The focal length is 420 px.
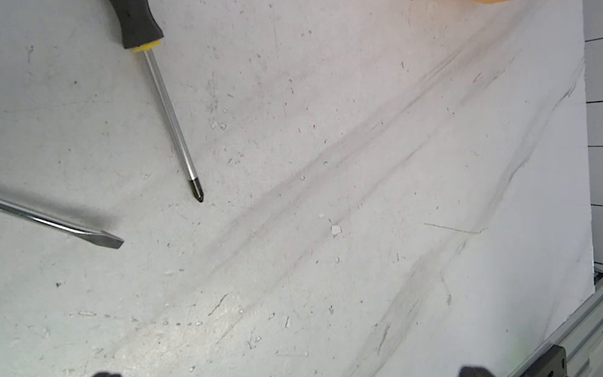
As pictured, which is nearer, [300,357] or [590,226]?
[300,357]

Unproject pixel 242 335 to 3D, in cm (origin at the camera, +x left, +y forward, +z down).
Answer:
(3.3, 23.9, 7.4)

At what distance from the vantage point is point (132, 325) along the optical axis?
19.7cm

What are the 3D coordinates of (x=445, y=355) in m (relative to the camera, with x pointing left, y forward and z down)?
(-0.119, 0.376, 0.128)

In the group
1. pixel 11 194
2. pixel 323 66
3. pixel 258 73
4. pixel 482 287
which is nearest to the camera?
pixel 11 194

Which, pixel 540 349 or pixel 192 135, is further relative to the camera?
pixel 540 349

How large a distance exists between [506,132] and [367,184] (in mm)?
208

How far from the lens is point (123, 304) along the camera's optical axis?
0.635 ft

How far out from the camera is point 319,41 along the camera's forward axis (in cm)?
25.9

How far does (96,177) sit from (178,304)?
0.072 m

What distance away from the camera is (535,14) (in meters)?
0.458

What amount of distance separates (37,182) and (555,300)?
21.58 inches

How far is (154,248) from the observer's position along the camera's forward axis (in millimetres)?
201

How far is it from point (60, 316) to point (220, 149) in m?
0.100

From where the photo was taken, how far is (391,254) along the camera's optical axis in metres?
0.319

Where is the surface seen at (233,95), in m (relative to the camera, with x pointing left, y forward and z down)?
(0.037, 0.222, -0.047)

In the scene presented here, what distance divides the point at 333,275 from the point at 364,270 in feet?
0.097

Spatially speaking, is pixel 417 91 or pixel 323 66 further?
pixel 417 91

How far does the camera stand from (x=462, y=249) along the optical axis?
0.383 m

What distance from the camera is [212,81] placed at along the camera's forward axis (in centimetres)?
21.3

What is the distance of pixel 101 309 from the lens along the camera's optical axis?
0.615ft

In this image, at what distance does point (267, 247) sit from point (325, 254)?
45 mm

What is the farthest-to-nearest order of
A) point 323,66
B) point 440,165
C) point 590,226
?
point 590,226
point 440,165
point 323,66
